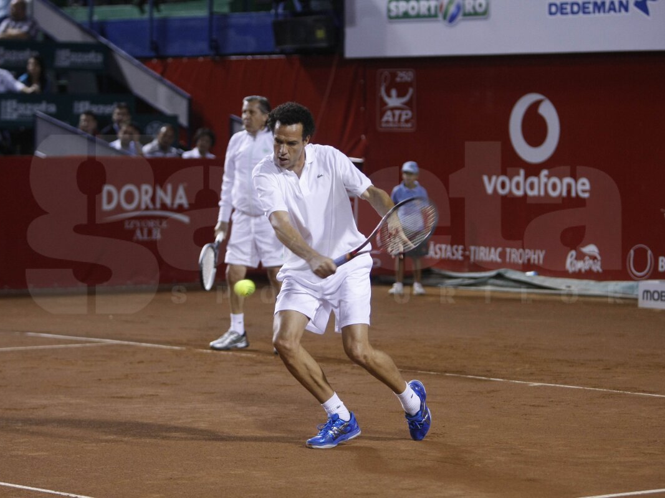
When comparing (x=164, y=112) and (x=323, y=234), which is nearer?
(x=323, y=234)

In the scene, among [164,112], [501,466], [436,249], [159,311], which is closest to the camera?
[501,466]

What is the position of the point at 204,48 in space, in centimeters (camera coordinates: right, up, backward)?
(-225, 352, -2031)

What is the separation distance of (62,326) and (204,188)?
477cm

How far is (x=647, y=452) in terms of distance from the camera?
651 cm

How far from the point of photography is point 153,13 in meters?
20.9

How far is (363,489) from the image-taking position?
567cm

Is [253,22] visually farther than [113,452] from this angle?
Yes

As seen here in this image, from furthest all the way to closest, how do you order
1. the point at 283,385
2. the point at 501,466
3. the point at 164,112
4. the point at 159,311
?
the point at 164,112, the point at 159,311, the point at 283,385, the point at 501,466

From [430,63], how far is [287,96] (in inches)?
109

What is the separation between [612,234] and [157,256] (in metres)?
6.34

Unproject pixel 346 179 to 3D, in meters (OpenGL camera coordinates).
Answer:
(0.08, 0.41, -6.76)

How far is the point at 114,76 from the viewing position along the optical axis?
69.1 feet

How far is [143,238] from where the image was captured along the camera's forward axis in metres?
16.4

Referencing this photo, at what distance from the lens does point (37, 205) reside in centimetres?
1554

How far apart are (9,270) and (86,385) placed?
6.93m

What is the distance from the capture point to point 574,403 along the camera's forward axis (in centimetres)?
807

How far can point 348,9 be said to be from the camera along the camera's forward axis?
1755 cm

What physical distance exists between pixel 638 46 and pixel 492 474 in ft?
33.7

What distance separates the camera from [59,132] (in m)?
17.1

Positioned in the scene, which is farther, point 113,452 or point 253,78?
point 253,78

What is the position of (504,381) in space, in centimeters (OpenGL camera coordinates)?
(135, -104, -908)

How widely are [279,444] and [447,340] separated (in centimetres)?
496
